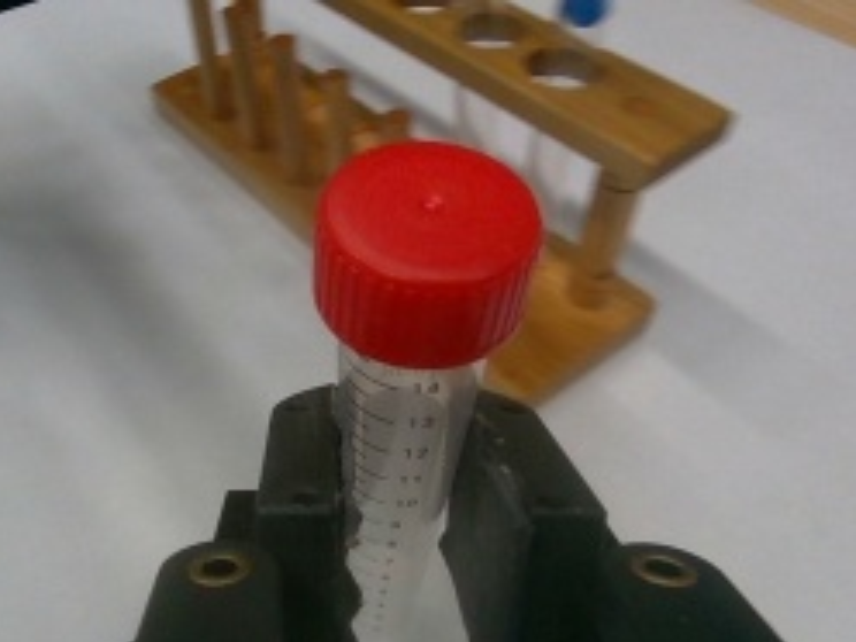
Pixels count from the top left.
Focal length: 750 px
**Tell me the width of the red cap in the real world. Reply in plain English.**
The estimated width of the red cap is 1.6 centimetres.

